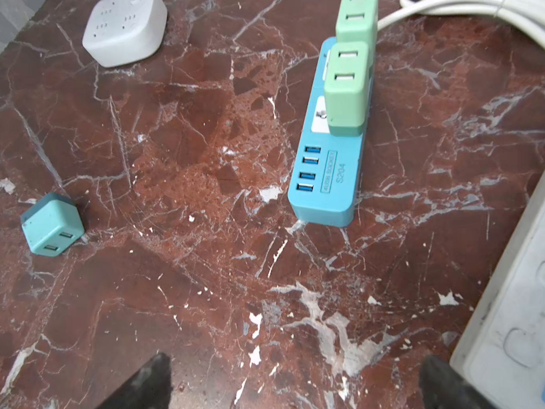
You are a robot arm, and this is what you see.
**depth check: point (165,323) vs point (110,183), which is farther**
point (110,183)

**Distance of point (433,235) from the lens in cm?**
19.2 centimeters

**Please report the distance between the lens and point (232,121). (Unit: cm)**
28.8 centimeters

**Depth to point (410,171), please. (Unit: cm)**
21.4 centimeters

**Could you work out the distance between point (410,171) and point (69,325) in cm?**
32.7 centimeters

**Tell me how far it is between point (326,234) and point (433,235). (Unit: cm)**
8.1 centimeters

